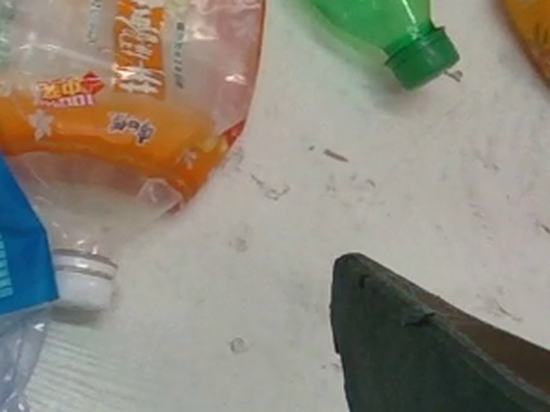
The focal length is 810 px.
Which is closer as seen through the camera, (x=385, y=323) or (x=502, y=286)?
(x=385, y=323)

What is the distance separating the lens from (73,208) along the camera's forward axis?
0.331m

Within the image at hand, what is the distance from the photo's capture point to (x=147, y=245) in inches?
13.93

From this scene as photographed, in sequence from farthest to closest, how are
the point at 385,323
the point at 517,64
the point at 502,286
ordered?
the point at 517,64 > the point at 502,286 > the point at 385,323

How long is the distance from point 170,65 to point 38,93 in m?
0.058

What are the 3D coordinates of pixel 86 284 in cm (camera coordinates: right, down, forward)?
(-7.4, 3.1, 30.8)

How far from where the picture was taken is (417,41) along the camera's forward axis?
1.299 ft

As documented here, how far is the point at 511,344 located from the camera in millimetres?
107

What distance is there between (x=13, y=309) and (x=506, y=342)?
0.732 ft

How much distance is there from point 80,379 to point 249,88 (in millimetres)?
142

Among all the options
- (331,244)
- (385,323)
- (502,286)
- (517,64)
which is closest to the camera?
(385,323)

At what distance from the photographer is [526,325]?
0.418 metres

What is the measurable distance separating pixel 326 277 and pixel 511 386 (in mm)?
293

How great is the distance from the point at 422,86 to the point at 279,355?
0.494 feet

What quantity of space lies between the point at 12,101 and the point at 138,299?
0.102 meters

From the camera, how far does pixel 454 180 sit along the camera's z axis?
1.411 ft

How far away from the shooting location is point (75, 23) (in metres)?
0.319

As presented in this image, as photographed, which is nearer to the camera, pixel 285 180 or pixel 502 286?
pixel 285 180

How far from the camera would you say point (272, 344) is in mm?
362

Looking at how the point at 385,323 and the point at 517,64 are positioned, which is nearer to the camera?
the point at 385,323

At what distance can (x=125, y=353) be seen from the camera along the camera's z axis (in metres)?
0.334

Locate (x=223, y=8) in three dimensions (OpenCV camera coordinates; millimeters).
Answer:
(-23, -86, 351)

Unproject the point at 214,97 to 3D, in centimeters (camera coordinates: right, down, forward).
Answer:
(-2.6, -4.5, 33.4)
